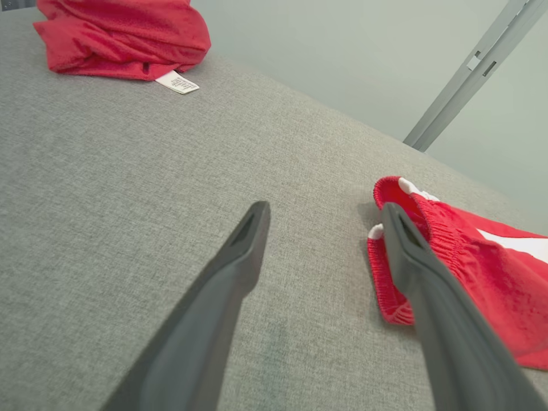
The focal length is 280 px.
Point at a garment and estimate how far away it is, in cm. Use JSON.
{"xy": [124, 39], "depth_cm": 24.0}
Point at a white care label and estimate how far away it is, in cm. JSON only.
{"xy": [170, 80], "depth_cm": 26.7}
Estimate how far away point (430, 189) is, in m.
0.331
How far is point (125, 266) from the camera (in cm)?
14.6
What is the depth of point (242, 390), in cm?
13.4
